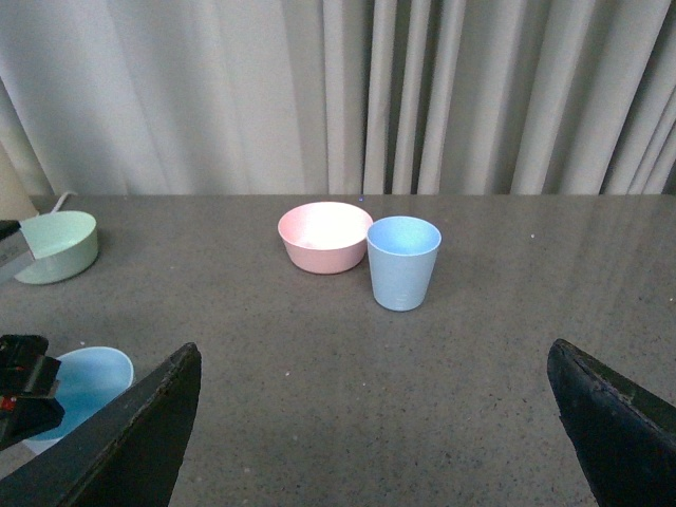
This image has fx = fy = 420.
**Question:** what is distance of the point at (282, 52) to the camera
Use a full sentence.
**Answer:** The range from the camera to the point at (282, 52) is 59 centimetres.

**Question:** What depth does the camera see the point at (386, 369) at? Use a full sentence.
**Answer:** The camera is separated from the point at (386, 369) by 40 centimetres.

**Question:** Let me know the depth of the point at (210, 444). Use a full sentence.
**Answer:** The point at (210, 444) appears at a camera distance of 33 centimetres.

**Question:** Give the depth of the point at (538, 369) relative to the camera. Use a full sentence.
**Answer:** The camera's distance to the point at (538, 369) comes out to 39 centimetres.

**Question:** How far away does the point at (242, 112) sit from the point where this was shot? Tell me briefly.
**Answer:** The point at (242, 112) sits 65 centimetres from the camera.

